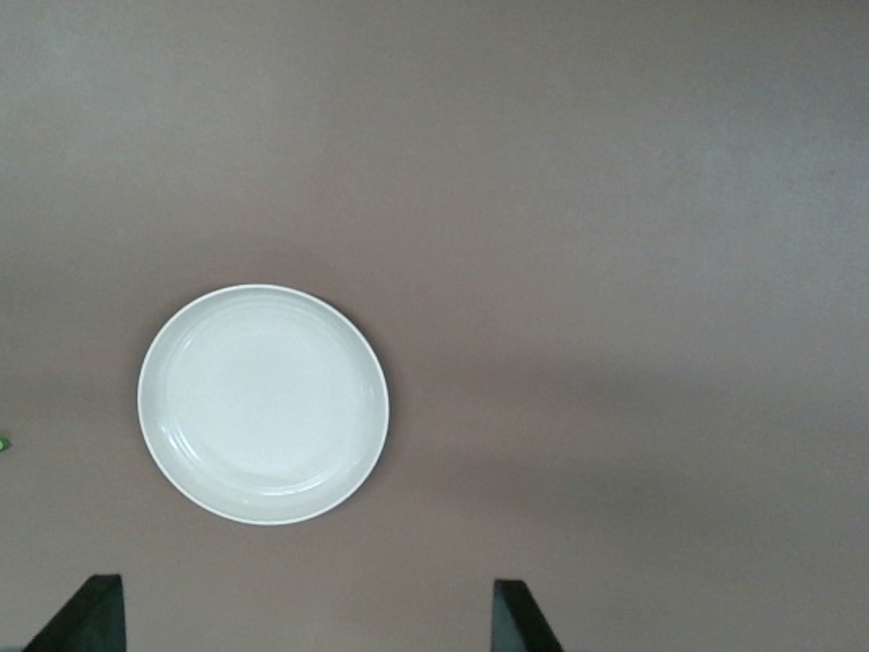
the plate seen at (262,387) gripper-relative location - left: 61 millimeters, up: 1 millimeter, forward: 349 millimeters
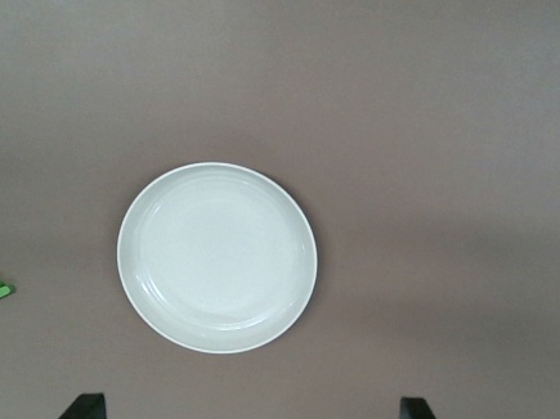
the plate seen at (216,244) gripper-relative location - left: 61 millimeters, up: 1 millimeter, forward: 349 millimeters
